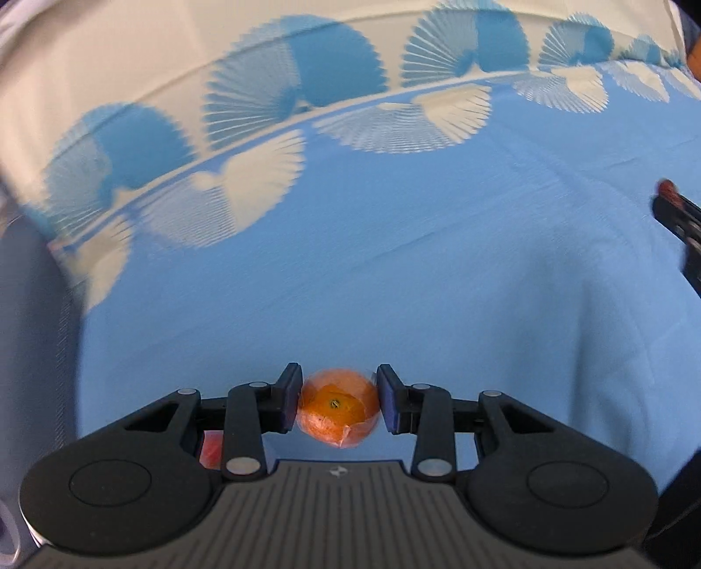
How far would I have to move to get from point (504, 77) to point (445, 228) in a straight line in inches?
Answer: 14.2in
Which has the larger depth value, point (445, 228) or point (499, 34)?
Answer: point (499, 34)
Can you tell how far point (134, 381) is from the camera in inches?
Answer: 12.6in
